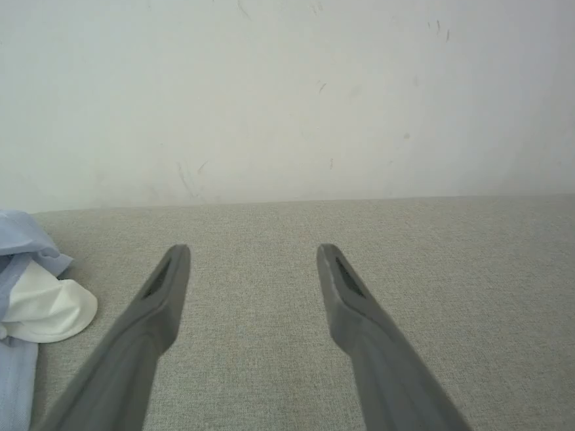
- What depth does the camera see the spot at (395, 108) at?
[A] 321 millimeters
[B] 530 millimeters
[C] 118 millimeters
[D] 195 millimeters
- [B]
- What depth does the camera see the spot at (30, 411) at?
[A] 190 millimeters
[B] 369 millimeters
[C] 98 millimeters
[D] 718 millimeters
- [A]
- What depth does the camera see the spot at (311, 76) at?
[A] 130 millimeters
[B] 486 millimeters
[C] 252 millimeters
- [B]
- What depth does the camera see the spot at (419, 57) at?
[A] 732 millimeters
[B] 1101 millimeters
[C] 487 millimeters
[D] 1656 millimeters
- [C]
- What depth does the camera see the spot at (191, 357) at?
[A] 228 millimeters
[B] 152 millimeters
- [A]
- What depth does the camera see the spot at (35, 70) at?
[A] 1648 millimeters
[B] 224 millimeters
[C] 436 millimeters
[D] 848 millimeters
- [C]
- From the camera, how far is the spot at (379, 150)?
[A] 570 millimeters
[B] 285 millimeters
- [A]
